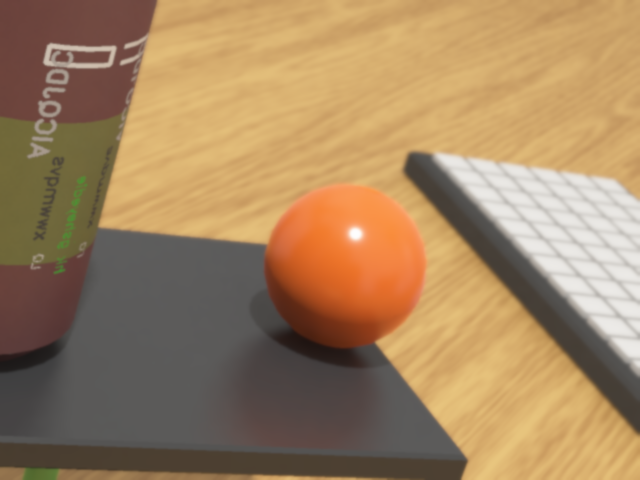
Question: Need depth of the surface at 181,476 from the camera.
Answer: Depth: 55.9 centimetres.

Question: Need depth of the ball at pixel 345,266 from the camera.
Answer: Depth: 43.3 centimetres.

Question: Need depth of the surface at 64,334 from the camera.
Answer: Depth: 42.1 centimetres.

Question: Need depth of the surface at 396,238 from the camera.
Answer: Depth: 43.9 centimetres.

Question: Need depth of the surface at 109,416 from the camera.
Answer: Depth: 39.2 centimetres.

Question: Need depth of the surface at 364,45 from the camera.
Answer: Depth: 109.8 centimetres.

Question: Which one's nearer, the surface at 594,221 or the surface at 274,351?
Answer: The surface at 274,351 is nearer the lens.

